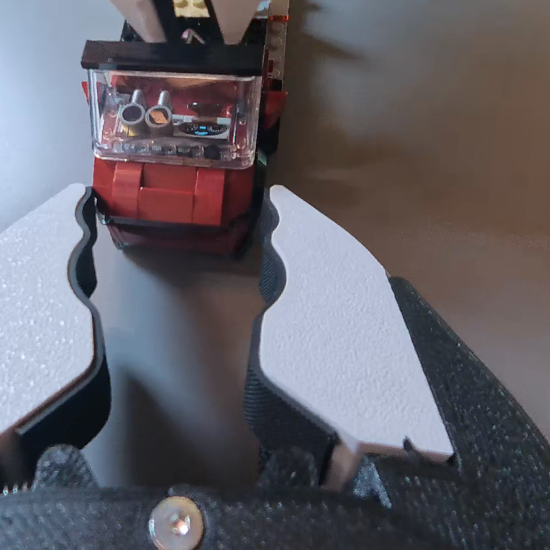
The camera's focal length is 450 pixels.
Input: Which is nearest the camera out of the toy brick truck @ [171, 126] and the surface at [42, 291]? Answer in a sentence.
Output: Looking at the toy brick truck @ [171, 126] and the surface at [42, 291], the camera sits closer to the surface at [42, 291].
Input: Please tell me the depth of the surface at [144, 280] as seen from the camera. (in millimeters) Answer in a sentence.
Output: In this image, the depth of the surface at [144, 280] is roughly 151 mm.
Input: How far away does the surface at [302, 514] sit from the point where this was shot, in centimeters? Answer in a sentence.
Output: Relative to the camera, the surface at [302, 514] sits at a depth of 6 cm.
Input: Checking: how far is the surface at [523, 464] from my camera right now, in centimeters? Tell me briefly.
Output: The depth of the surface at [523, 464] is 7 cm.
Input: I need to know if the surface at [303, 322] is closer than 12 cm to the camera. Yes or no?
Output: yes
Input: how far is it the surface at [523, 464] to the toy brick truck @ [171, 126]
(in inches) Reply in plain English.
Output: Straight-line distance, the surface at [523, 464] to the toy brick truck @ [171, 126]: 4 in.
